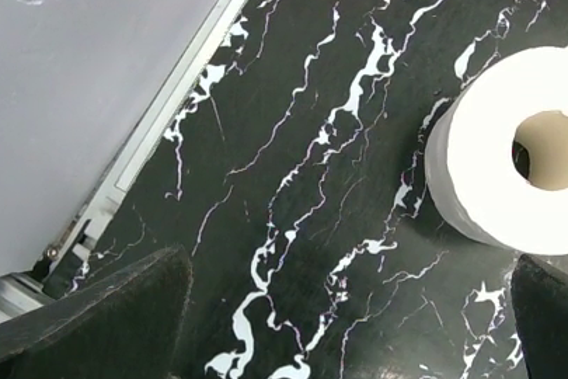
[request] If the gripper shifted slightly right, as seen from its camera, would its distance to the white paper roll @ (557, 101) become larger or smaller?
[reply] smaller
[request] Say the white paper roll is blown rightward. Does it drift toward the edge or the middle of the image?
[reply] the edge
